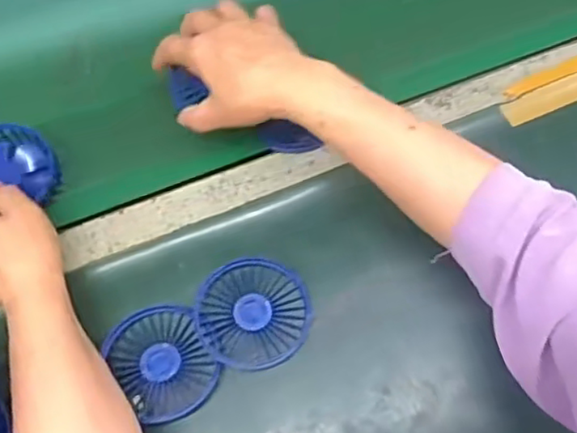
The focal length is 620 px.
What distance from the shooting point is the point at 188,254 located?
538mm

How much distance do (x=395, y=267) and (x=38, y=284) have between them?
26.6 centimetres

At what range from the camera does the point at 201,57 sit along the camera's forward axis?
0.464 meters

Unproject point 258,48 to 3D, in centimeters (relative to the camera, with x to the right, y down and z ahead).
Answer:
(-2.0, -12.4, 45.8)

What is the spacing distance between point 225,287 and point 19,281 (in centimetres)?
14.5

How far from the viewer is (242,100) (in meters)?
0.454

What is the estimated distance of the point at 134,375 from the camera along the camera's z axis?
49.4 centimetres

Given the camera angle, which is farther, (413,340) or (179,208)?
(179,208)

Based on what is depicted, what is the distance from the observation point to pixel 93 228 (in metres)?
0.554

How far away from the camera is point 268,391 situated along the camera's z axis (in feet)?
1.628

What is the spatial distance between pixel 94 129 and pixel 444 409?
1.361 feet

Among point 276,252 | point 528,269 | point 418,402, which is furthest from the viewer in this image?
point 276,252

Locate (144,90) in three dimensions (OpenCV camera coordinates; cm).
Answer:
(-13.7, -12.4, 62.7)

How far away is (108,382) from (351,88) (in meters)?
0.266

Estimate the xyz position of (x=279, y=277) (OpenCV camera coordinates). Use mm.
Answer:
(-5, 49, 515)

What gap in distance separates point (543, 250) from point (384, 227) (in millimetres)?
155

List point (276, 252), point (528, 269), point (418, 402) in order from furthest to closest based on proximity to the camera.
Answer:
point (276, 252), point (418, 402), point (528, 269)

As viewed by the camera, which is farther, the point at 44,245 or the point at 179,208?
the point at 179,208

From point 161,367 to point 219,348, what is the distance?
0.148ft

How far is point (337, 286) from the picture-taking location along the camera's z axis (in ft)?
1.700

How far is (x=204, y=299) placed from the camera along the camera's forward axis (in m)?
0.511

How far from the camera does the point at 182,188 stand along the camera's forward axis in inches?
21.89

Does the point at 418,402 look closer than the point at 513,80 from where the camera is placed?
Yes
